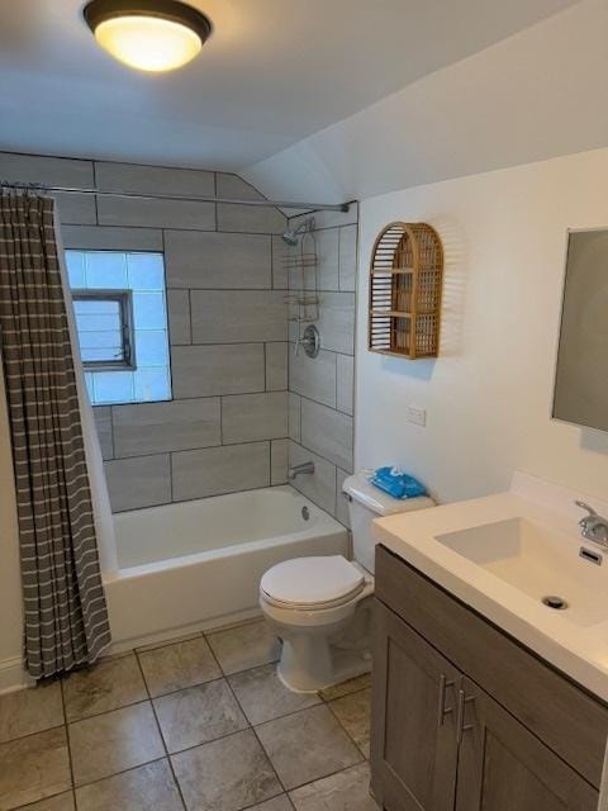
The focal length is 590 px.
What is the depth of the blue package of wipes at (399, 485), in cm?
241.8
